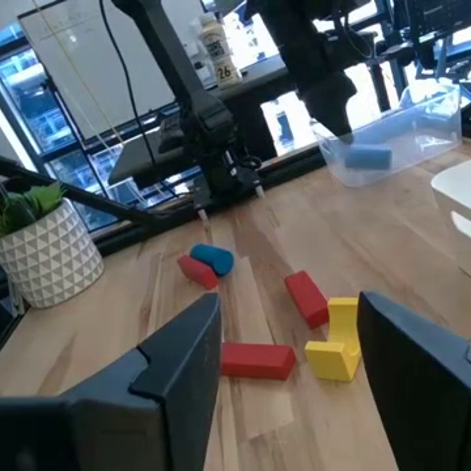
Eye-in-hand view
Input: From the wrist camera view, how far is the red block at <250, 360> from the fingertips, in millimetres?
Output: 252 millimetres
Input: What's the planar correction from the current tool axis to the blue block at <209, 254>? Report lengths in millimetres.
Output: left 66 millimetres; down 150 millimetres
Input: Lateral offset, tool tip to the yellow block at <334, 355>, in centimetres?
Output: right 5 centimetres
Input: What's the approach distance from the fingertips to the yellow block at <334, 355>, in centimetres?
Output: 16 centimetres
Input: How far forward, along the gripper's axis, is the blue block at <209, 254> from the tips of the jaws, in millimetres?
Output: 391 millimetres
